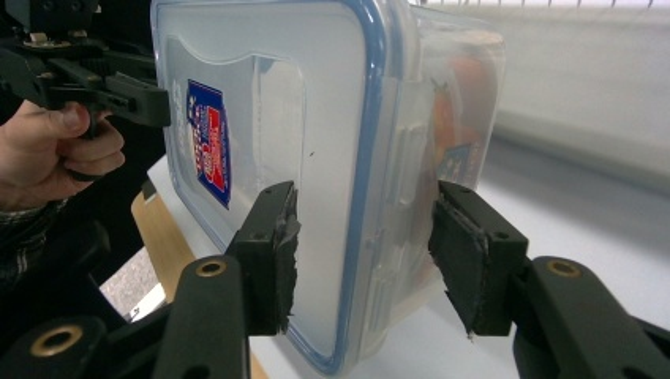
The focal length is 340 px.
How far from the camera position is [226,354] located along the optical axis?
0.048 metres

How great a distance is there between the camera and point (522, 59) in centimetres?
29.5

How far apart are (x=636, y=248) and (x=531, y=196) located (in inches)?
2.44

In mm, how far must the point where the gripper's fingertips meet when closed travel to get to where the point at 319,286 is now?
29

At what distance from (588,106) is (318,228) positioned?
23.8 centimetres

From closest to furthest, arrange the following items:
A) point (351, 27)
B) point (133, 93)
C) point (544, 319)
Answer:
point (544, 319) → point (351, 27) → point (133, 93)

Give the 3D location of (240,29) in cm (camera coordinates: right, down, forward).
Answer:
(-3.7, -6.3, 13.4)

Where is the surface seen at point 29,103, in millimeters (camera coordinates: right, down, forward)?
(-207, -58, 231)

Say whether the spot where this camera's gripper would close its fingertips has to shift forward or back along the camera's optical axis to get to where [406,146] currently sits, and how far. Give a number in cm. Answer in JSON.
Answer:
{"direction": "back", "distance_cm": 2.2}

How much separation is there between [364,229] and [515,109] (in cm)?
23.2

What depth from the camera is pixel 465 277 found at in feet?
0.262

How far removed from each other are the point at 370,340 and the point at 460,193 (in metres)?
0.059

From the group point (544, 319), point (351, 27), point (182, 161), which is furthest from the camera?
point (182, 161)

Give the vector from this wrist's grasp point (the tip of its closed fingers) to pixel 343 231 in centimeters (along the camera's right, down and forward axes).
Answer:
(-0.6, 0.5, -1.7)

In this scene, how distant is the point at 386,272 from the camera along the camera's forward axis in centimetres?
10.5

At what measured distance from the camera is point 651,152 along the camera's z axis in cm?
20.3

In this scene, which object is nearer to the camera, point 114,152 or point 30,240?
point 114,152

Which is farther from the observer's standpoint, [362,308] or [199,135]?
[199,135]

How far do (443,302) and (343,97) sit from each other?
0.176 meters

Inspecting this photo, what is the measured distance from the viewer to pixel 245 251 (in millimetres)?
71

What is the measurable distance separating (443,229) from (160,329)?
0.229 feet

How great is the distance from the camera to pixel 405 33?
0.259 feet

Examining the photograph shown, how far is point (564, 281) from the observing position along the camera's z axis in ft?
0.210

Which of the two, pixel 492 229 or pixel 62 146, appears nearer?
pixel 492 229

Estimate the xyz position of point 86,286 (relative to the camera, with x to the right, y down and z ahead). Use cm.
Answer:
(-29.7, 11.7, 40.8)

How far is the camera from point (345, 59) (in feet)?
0.276

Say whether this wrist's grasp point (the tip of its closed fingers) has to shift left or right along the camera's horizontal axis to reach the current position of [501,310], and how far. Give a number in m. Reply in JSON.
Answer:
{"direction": "right", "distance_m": 0.028}
